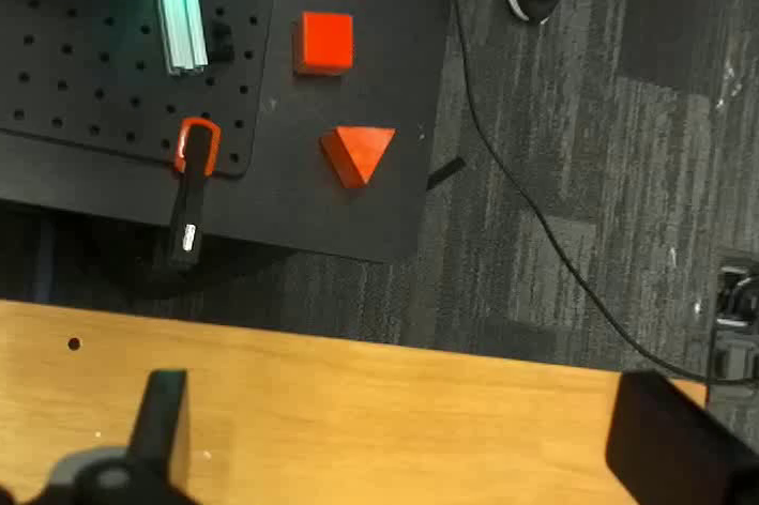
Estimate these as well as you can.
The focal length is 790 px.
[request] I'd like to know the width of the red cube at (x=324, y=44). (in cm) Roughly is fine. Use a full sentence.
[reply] From the image, the width of the red cube at (x=324, y=44) is estimated at 4 cm.
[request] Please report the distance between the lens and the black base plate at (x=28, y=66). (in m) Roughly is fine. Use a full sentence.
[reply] The black base plate at (x=28, y=66) has a depth from the camera of 0.53 m.
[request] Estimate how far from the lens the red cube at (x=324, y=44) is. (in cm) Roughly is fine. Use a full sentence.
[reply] Relative to the camera, the red cube at (x=324, y=44) sits at a depth of 57 cm.
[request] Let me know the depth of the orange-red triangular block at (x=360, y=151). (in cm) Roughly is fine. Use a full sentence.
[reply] The camera sees the orange-red triangular block at (x=360, y=151) at a depth of 57 cm.
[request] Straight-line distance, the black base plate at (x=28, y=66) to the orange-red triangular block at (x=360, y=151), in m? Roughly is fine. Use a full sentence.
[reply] In the real scene, the black base plate at (x=28, y=66) and the orange-red triangular block at (x=360, y=151) are separated by 0.24 m, point to point.
